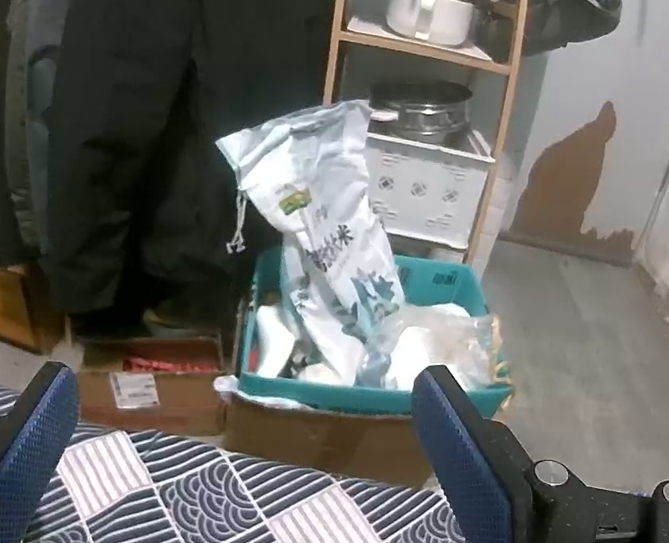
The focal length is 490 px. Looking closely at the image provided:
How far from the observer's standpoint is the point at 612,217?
1.64m

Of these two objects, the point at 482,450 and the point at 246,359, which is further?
the point at 246,359

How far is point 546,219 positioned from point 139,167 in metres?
1.51

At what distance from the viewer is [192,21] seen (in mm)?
519

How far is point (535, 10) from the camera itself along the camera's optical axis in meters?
0.69

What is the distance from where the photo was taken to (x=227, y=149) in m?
0.52

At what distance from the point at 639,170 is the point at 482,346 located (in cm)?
141.4

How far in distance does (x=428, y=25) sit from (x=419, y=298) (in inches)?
17.15

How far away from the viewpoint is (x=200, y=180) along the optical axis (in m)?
0.63

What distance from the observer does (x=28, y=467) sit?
75 mm

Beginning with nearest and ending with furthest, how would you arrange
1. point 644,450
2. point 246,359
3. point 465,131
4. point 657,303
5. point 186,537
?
point 186,537, point 246,359, point 465,131, point 644,450, point 657,303

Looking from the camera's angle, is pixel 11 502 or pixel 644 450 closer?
pixel 11 502

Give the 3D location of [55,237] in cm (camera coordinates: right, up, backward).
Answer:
(-35.9, 4.2, -56.2)

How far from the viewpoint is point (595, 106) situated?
1424mm

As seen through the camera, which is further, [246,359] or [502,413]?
[502,413]

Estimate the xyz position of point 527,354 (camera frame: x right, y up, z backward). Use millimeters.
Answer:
(520, -224, -1233)

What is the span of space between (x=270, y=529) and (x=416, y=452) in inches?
12.52

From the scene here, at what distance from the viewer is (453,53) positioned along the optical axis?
2.267 ft

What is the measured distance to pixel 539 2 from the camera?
67.4 cm

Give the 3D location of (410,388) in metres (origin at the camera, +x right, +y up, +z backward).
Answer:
(0.097, -0.145, -0.597)

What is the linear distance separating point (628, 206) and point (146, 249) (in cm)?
168.6

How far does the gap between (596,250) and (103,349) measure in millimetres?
1705

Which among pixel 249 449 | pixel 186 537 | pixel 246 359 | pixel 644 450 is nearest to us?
pixel 186 537
